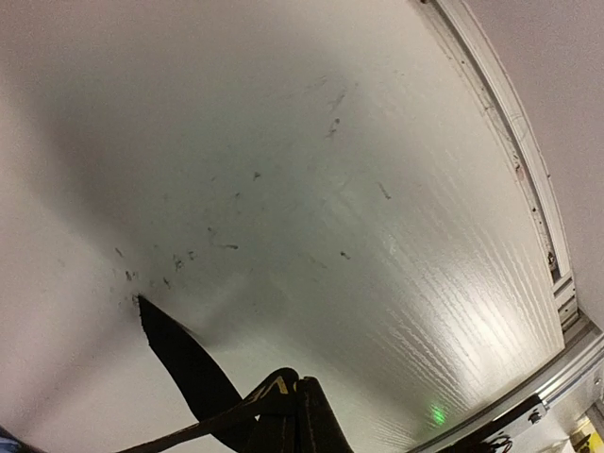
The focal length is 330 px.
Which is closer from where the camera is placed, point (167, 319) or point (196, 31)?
point (196, 31)

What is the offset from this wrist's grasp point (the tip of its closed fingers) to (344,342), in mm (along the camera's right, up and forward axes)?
(24, -9, 68)

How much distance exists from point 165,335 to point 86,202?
7.4cm

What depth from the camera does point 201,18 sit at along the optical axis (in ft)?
0.288

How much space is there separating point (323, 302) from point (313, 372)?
54mm

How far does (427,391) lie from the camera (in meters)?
0.199

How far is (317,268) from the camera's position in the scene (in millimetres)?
137

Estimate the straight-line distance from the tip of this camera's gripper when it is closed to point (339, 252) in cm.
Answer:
5.9

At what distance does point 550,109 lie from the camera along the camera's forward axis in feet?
0.335

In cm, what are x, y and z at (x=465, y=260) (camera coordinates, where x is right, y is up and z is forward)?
(8.4, -1.7, 14.4)

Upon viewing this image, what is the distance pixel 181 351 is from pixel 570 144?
8.35 inches

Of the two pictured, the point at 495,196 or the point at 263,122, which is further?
the point at 495,196

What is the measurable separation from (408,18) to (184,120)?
0.086 meters

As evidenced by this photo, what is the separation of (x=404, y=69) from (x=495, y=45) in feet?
0.132

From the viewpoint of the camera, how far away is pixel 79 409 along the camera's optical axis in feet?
0.603

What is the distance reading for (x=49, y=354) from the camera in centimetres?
15.4

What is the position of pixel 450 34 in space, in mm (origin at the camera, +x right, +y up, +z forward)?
(56, 70, 95)

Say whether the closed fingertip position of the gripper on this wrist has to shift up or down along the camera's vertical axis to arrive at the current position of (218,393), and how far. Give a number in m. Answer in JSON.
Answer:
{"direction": "down", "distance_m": 0.031}

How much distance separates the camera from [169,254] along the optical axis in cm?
12.7

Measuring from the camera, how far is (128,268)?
129mm

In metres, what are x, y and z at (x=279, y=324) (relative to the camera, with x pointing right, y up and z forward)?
(-0.007, -0.046, 0.151)

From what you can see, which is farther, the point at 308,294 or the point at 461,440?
the point at 461,440

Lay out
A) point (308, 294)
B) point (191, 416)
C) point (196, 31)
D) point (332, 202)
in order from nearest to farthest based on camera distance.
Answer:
1. point (196, 31)
2. point (332, 202)
3. point (308, 294)
4. point (191, 416)

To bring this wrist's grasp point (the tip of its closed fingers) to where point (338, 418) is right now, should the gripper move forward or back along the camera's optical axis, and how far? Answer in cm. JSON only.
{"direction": "back", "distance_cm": 2.4}

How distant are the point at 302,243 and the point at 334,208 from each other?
0.019 meters

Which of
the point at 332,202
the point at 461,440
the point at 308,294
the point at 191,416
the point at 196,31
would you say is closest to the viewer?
the point at 196,31

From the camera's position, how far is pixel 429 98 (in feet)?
0.349
